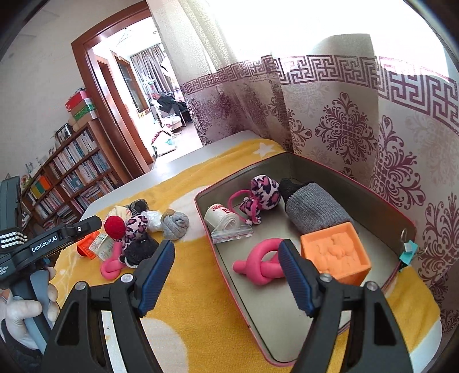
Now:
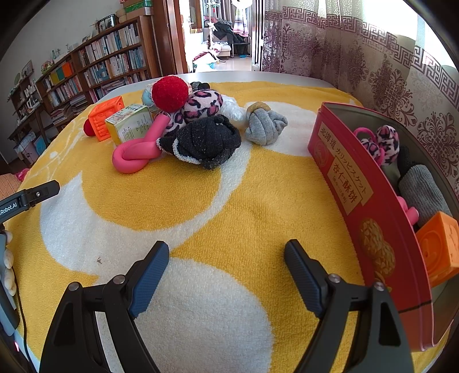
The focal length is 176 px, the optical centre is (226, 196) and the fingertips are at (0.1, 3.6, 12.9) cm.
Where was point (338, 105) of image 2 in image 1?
[209, 188]
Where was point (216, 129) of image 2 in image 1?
[140, 247]
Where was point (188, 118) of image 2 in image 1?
[131, 238]
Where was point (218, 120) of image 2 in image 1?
[140, 240]
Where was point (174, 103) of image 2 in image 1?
[118, 234]
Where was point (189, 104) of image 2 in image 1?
[127, 231]
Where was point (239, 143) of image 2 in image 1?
[155, 250]
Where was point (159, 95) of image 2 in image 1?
[109, 233]
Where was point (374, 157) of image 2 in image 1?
[249, 214]
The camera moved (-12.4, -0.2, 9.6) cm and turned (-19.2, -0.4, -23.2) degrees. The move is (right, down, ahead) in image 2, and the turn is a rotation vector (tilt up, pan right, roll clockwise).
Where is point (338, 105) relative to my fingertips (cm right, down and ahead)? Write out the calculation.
Same point in image 1: (209, 188)
Lens distortion: too large to triangulate
Estimated depth ≈ 15.0 cm
Right of the camera ≈ 12.7 cm
Down from the camera ≈ -10.3 cm
Offset = (right, down, depth) - fingertips = (12.7, -10.3, 15.0) - (0.1, 3.6, 12.9) = (12.6, -13.9, 2.1) cm
Between the fingers? no
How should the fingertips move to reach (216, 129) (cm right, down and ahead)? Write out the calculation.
Same point in image 1: (140, 247)
Lens distortion: too large to triangulate
Estimated depth ≈ 14.3 cm
Right of the camera ≈ -0.8 cm
Down from the camera ≈ -5.7 cm
Offset = (right, down, depth) - fingertips = (-0.8, -5.7, 14.3) - (0.1, 3.6, 12.9) = (-0.9, -9.3, 1.4) cm
Between the fingers? no
